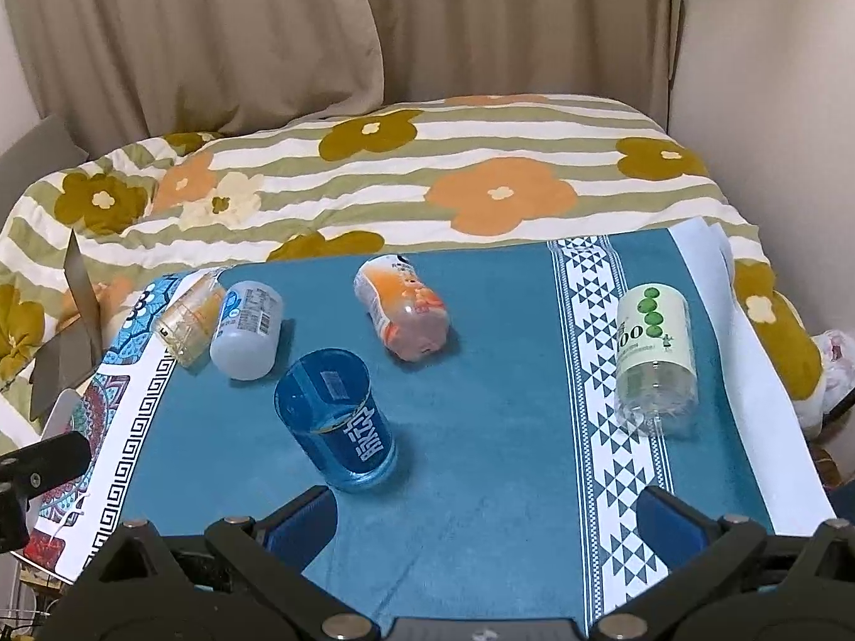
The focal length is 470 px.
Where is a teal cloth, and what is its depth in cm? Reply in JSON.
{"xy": [481, 525], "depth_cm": 31.1}
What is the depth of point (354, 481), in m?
0.319
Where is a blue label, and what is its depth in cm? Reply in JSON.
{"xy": [362, 442], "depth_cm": 29.5}
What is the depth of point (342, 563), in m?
0.297
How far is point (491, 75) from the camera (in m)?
1.244
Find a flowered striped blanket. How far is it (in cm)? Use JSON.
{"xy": [456, 173], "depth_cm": 92.4}
